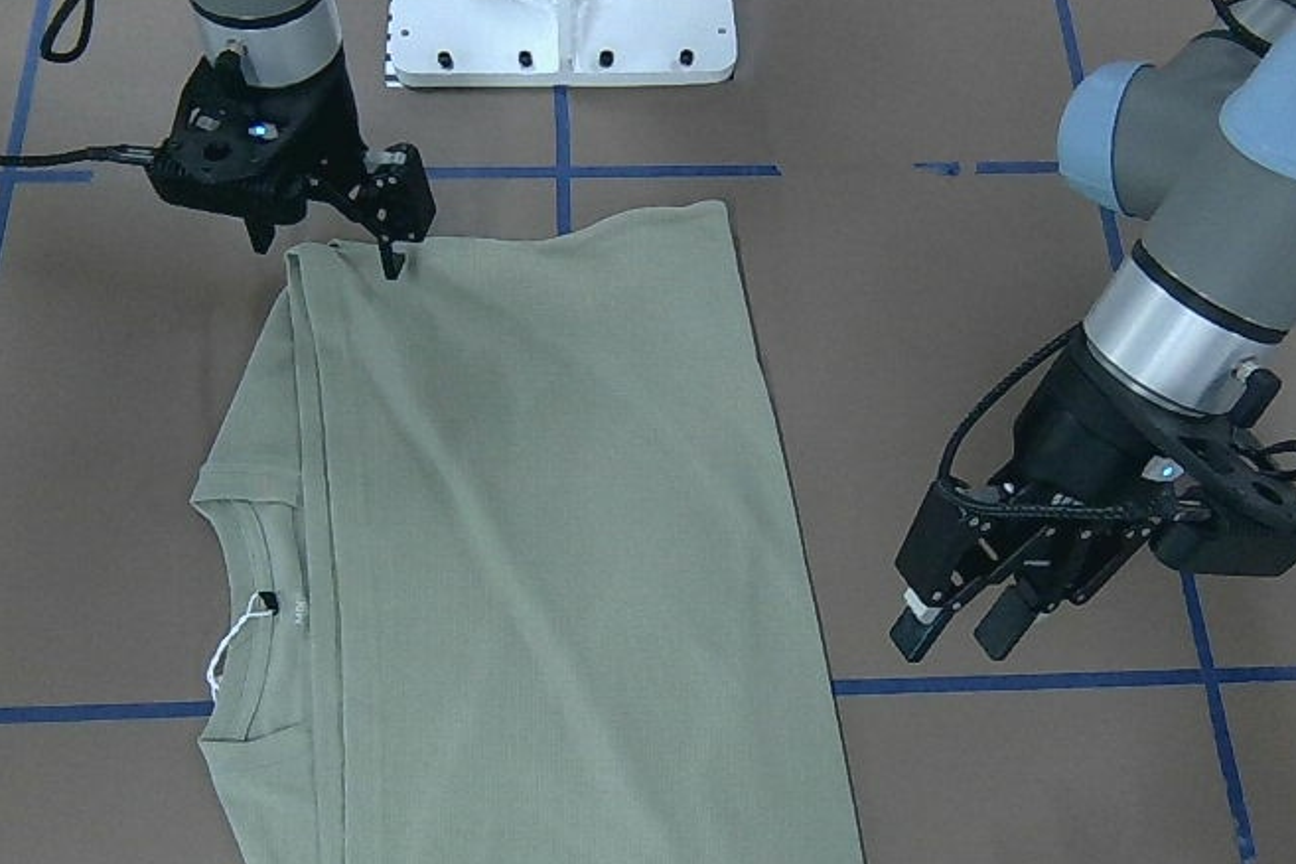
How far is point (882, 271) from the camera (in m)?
0.972
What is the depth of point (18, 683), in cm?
81.9
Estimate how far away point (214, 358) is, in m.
0.924
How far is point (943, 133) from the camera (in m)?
1.023
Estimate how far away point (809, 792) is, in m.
0.804
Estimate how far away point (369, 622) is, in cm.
83.8
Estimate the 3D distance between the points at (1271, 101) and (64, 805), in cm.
72.0
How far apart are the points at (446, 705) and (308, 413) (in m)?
0.225
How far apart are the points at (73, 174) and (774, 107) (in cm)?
51.2
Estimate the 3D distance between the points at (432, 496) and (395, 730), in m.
0.157
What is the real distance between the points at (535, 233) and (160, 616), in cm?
36.7
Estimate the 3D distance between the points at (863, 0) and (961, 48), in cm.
8.7
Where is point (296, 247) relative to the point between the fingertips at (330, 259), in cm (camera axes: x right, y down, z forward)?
-2.8, -1.2, 2.0
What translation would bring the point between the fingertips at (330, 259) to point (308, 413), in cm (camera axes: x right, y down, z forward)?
-1.1, 10.4, -1.2
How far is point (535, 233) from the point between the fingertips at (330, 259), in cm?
14.8
